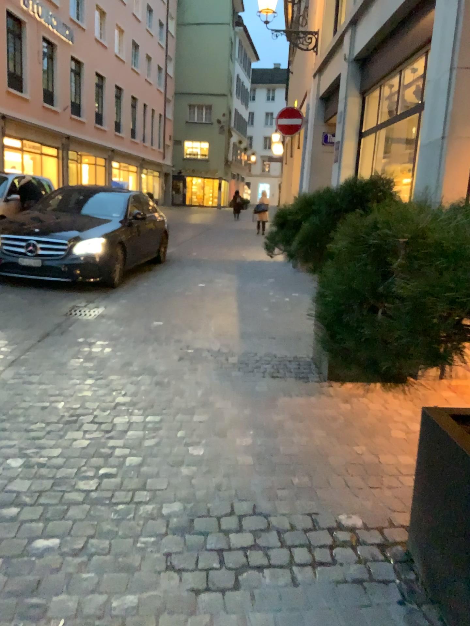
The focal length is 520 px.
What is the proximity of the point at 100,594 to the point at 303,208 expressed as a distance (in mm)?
2881

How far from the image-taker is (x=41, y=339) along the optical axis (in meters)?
4.77

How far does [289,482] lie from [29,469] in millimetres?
1235

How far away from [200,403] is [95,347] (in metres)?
1.57

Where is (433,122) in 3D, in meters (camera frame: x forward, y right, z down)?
(3.75, 1.42, -1.32)

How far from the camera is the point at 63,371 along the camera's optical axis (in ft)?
12.9

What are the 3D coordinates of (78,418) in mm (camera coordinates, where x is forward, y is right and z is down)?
(3104, -922, 664)

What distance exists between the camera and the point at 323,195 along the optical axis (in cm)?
380

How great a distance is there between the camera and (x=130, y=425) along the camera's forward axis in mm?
3027

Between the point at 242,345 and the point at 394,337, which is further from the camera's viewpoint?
the point at 242,345

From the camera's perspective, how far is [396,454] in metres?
2.73

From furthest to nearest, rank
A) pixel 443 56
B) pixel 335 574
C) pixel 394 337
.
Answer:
pixel 443 56 > pixel 335 574 > pixel 394 337

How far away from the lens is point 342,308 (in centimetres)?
151

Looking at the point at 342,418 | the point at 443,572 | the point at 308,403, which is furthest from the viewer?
the point at 308,403

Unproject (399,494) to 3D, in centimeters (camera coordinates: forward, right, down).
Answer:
(238, 75, 85)

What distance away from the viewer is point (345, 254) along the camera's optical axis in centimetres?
144

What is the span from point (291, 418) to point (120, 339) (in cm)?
218

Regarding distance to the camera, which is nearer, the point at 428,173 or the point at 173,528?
the point at 173,528

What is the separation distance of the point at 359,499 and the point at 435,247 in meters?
1.53

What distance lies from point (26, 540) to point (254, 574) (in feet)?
2.87

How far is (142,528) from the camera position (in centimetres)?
209

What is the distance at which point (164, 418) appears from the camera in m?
3.15

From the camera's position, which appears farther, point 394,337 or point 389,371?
point 389,371
